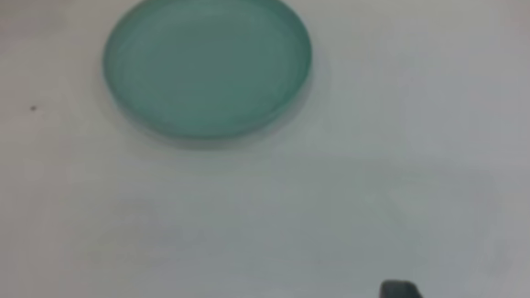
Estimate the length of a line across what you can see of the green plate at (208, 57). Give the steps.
Physical size ~ 20.2 cm
Opposite edges: (102, 60), (311, 60)
Size in pixels = 311 - 102 = 209 px
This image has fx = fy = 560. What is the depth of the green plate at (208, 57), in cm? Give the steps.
Depth = focal length * physical size / size in pixels = 560 * 20.2 / 209 = 54.1 cm
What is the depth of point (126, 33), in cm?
56.5
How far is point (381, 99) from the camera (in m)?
0.54
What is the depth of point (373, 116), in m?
0.53
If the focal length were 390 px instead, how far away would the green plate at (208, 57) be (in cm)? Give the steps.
Depth = focal length * physical size / size in pixels = 390 * 20.2 / 209 = 37.7 cm
